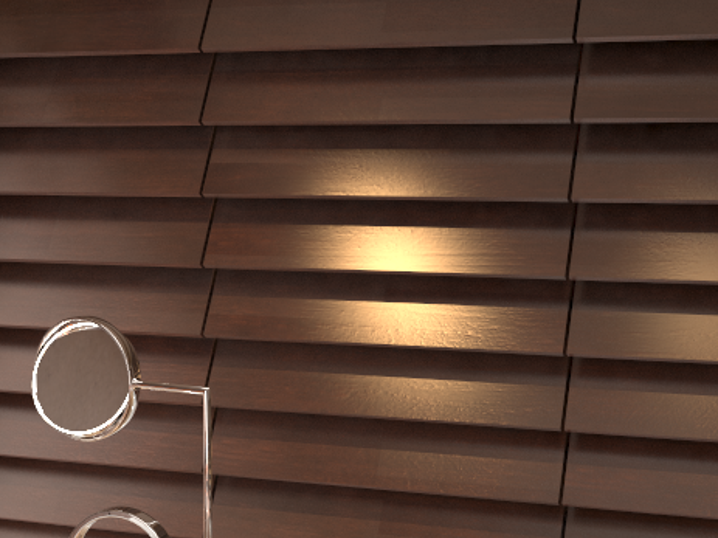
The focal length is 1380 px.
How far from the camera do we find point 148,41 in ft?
12.2

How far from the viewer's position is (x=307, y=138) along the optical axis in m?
3.66

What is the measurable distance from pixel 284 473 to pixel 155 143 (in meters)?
0.97

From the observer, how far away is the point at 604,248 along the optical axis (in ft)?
11.1

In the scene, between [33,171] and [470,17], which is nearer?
[470,17]

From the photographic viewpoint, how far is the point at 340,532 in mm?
3649

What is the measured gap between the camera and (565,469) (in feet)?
11.7

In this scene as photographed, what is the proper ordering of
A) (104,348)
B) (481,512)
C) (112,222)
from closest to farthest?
1. (104,348)
2. (481,512)
3. (112,222)

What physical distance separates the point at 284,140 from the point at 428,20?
50 cm

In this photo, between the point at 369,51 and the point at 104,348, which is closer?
the point at 104,348

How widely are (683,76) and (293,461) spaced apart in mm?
1397

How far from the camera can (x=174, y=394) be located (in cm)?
376

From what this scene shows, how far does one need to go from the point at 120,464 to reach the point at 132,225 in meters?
0.67

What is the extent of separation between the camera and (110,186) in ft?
12.4

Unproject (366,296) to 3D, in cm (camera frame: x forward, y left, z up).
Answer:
(362, -2, -7)

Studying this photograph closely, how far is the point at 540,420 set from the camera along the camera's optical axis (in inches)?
135

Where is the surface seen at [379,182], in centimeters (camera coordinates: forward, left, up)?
(354, -5, 22)

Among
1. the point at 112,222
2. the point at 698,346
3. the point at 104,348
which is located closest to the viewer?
the point at 104,348

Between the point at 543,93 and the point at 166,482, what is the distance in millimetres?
1502

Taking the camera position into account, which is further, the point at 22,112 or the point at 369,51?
the point at 22,112

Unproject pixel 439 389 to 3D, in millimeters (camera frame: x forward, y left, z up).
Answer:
(3546, -208, -313)

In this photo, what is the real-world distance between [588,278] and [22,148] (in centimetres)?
165

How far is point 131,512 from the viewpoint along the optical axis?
5.88 feet
